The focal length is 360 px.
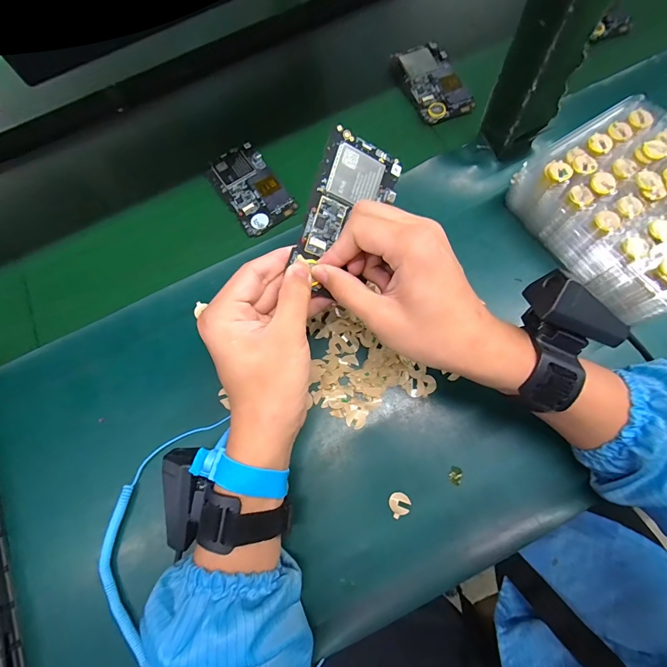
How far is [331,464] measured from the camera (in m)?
0.32

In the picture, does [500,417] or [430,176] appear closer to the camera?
[500,417]

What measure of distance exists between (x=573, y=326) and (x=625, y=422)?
2.88 inches

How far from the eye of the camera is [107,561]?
302 millimetres

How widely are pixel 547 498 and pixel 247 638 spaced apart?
24.7 centimetres

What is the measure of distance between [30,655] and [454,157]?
1.976 feet

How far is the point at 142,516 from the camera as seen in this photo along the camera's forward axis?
32.0cm

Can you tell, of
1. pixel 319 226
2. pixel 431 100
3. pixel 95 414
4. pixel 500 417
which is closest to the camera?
pixel 319 226

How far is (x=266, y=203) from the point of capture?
0.41 meters

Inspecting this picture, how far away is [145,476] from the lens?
32.9 cm

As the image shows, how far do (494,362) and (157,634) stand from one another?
270 millimetres

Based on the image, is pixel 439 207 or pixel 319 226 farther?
pixel 439 207

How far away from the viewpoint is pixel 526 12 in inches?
10.99

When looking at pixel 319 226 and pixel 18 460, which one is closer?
pixel 319 226

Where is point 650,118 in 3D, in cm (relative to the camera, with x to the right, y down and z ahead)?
(29.2, -19.9, 33.0)

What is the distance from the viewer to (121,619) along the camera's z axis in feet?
0.94

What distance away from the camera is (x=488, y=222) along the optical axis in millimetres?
381

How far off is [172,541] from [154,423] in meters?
0.12

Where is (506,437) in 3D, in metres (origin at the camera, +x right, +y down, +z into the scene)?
(0.151, 0.091, 0.313)

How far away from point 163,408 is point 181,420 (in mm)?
23

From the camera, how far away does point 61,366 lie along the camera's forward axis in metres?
0.36

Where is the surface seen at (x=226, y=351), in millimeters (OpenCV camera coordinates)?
(-72, 12, 241)

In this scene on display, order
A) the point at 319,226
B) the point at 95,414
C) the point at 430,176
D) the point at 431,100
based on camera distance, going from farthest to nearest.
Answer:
the point at 431,100, the point at 430,176, the point at 95,414, the point at 319,226
